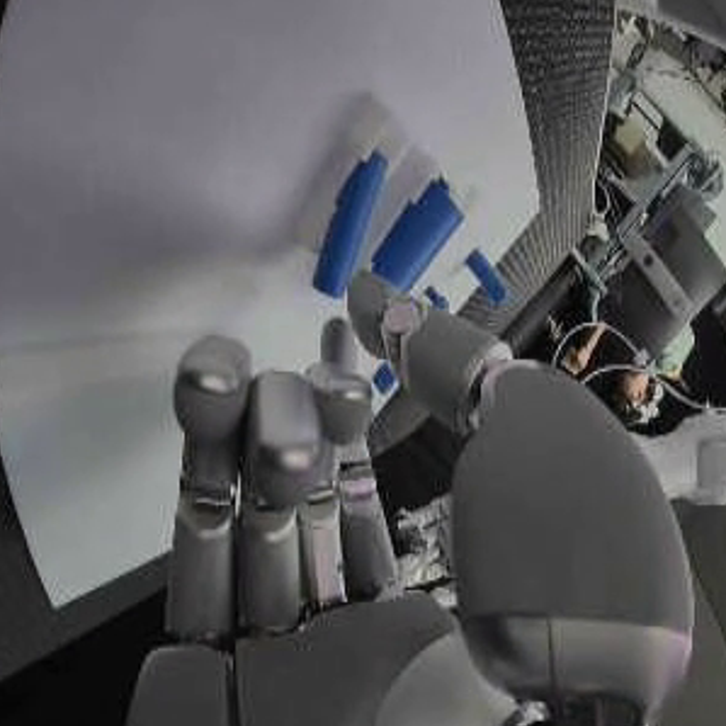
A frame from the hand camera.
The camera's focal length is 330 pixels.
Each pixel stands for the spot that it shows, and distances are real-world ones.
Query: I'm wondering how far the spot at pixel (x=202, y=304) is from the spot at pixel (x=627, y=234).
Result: Roughly 133.3 centimetres in a straight line.
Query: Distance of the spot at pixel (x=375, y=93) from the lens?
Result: About 11.2 centimetres.
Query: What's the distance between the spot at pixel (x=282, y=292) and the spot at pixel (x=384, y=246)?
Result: Straight line: 5.3 centimetres.
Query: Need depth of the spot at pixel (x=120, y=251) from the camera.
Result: Around 9.0 centimetres.
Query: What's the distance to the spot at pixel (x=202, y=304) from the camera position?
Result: It's about 13.0 centimetres away.
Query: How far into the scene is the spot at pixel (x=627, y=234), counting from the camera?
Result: Roughly 90.8 centimetres.
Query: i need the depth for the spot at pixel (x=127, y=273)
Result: Approximately 9.7 centimetres.
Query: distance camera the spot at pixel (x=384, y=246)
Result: I'd say 15.8 centimetres.
